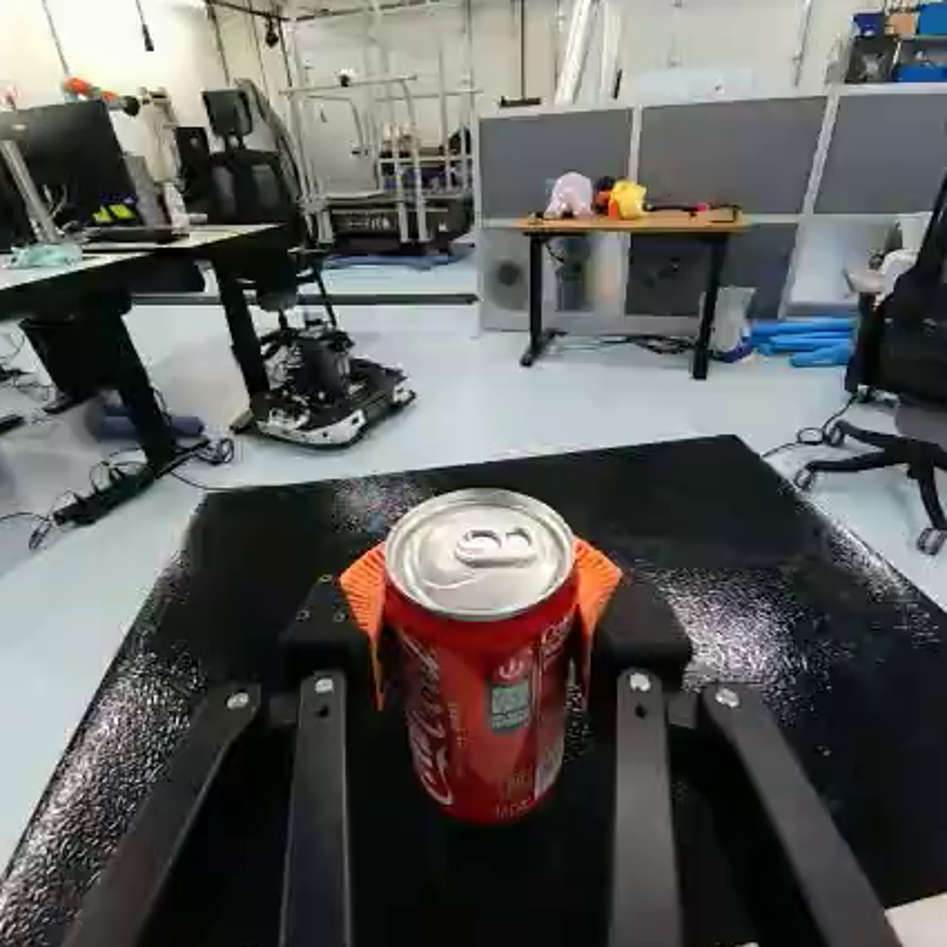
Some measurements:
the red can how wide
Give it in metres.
0.048 m

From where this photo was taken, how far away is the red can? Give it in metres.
0.140 m

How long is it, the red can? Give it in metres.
0.114 m

